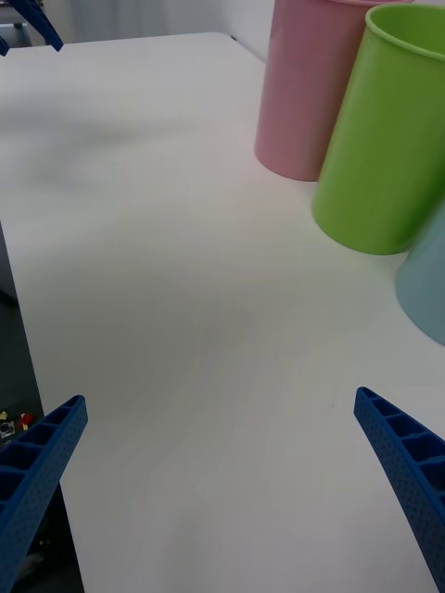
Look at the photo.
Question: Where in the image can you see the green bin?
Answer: column 389, row 130

